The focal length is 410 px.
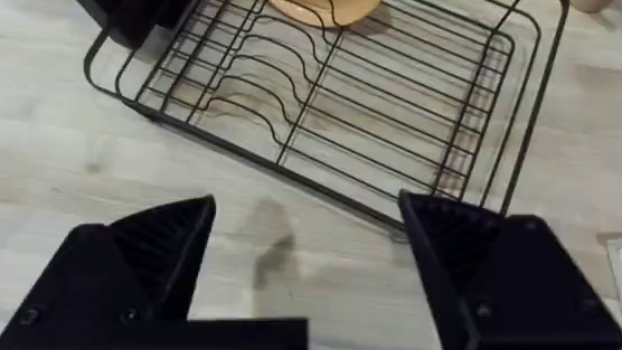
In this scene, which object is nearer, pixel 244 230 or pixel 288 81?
pixel 244 230

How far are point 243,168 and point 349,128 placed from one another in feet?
0.417

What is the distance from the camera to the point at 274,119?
1.511 ft

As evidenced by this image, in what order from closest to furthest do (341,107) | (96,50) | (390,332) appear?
(96,50)
(390,332)
(341,107)

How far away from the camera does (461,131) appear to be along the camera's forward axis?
46.9cm

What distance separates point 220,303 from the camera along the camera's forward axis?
0.411 meters

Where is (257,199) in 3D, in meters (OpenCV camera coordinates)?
(-0.057, 0.026, 0.439)

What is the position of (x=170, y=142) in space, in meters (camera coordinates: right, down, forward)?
(-0.156, -0.036, 0.450)

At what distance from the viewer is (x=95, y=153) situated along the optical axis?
443 millimetres

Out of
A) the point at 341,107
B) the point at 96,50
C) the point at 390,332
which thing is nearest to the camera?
the point at 96,50

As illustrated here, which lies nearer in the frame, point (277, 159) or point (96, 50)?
point (96, 50)

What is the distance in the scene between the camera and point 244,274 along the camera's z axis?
0.420 metres

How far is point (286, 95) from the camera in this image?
1.536ft

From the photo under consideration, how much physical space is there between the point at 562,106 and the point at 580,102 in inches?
0.91

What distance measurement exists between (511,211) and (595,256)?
96 mm

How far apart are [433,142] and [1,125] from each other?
482 mm

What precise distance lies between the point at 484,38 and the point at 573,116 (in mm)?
137

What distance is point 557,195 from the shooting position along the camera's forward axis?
0.457 m

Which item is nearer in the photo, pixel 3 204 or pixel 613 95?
pixel 3 204

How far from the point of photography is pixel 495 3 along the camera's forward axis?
48.2 centimetres

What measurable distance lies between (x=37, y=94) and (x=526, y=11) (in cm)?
59.7

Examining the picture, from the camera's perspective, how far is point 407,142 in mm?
462

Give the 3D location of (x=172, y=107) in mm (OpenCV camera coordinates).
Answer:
(-156, -76, 458)
